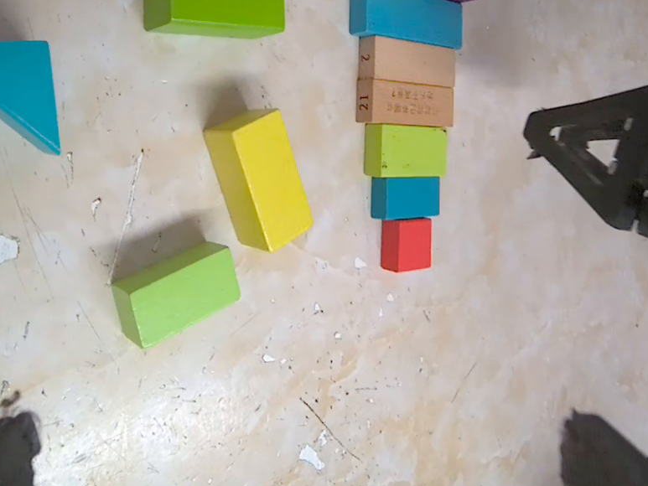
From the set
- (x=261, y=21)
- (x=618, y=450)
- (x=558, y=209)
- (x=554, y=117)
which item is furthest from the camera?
(x=558, y=209)

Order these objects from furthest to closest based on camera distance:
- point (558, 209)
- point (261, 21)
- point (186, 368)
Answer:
point (558, 209)
point (186, 368)
point (261, 21)

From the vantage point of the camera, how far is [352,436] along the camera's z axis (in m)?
0.368

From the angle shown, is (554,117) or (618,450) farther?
(554,117)

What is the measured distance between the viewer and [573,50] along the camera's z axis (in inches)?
19.49

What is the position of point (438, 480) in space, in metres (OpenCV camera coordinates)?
(0.077, 0.148, 0.428)

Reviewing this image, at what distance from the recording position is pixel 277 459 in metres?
0.332

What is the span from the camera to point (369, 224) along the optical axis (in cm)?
35.6

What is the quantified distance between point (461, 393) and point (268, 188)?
0.793 ft

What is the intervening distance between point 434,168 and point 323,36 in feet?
0.362

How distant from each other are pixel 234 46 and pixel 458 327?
0.251m

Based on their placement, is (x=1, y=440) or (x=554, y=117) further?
(x=554, y=117)

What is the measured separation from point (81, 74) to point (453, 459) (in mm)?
352

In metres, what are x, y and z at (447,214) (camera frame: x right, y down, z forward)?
(0.086, -0.021, 0.404)

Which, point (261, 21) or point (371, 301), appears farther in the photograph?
point (371, 301)

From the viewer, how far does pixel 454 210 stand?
409mm

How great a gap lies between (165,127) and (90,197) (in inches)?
1.81

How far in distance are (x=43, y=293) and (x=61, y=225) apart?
0.089 ft

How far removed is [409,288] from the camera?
387mm

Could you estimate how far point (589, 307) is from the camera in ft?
1.799

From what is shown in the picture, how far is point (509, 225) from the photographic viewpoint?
45.5 cm

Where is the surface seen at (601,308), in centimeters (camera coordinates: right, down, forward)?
(25.7, 5.2, 56.4)

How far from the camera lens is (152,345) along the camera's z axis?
0.274 meters
